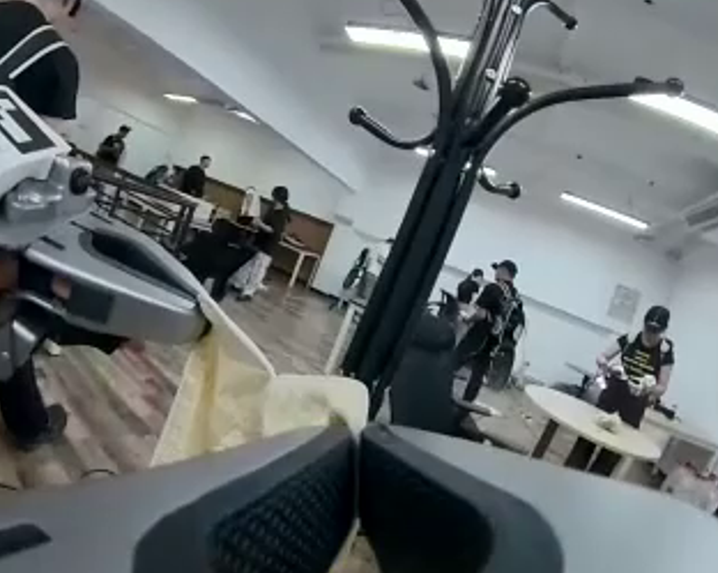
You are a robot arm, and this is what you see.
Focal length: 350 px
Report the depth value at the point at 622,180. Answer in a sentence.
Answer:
Seen from the camera, the point at 622,180 lies at a depth of 385.9 cm.
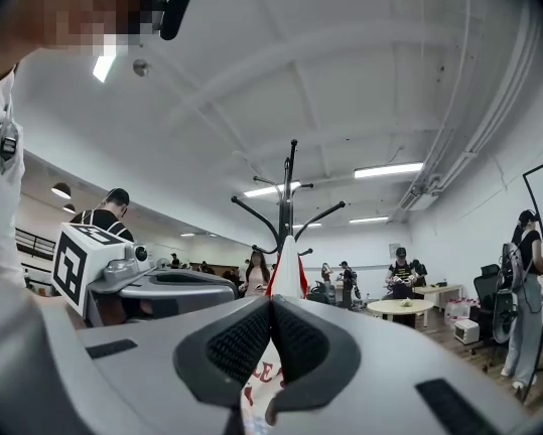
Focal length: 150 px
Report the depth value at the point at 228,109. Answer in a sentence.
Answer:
Seen from the camera, the point at 228,109 lies at a depth of 229.0 cm.
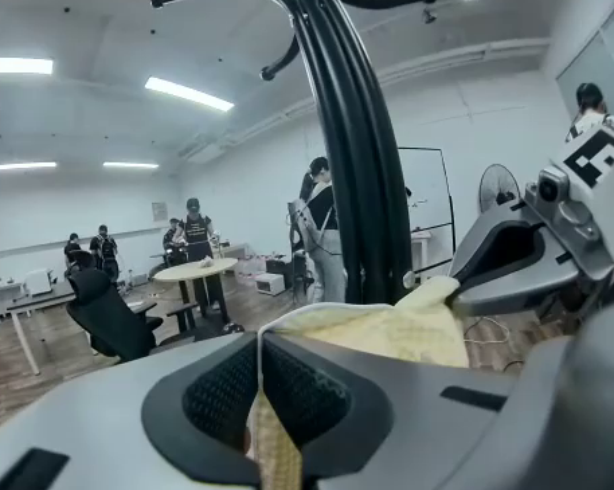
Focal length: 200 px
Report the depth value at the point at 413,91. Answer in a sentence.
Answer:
Seen from the camera, the point at 413,91 lies at a depth of 246.6 cm.
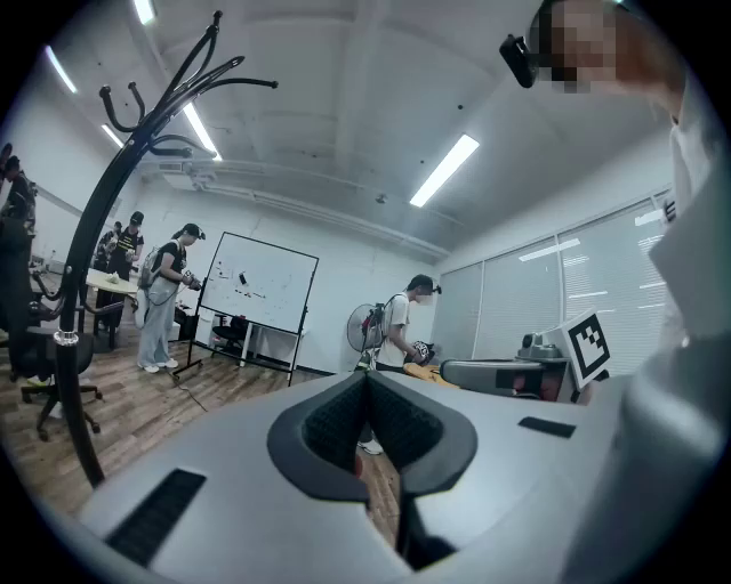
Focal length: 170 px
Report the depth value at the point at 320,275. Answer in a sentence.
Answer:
Seen from the camera, the point at 320,275 lies at a depth of 316.7 cm.
